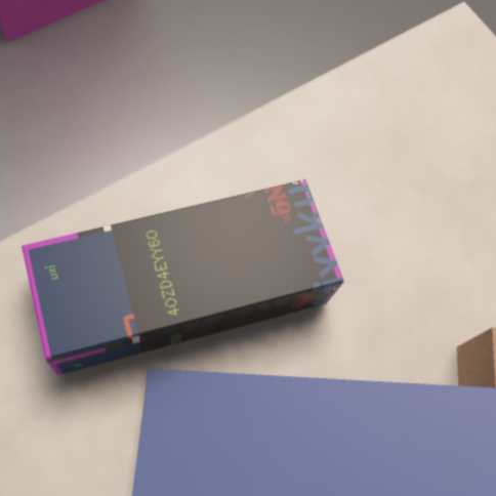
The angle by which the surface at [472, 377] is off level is 90°.
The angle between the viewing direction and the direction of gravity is 23°.
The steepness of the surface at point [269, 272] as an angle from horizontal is 0°.
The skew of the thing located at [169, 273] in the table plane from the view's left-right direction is 17°.
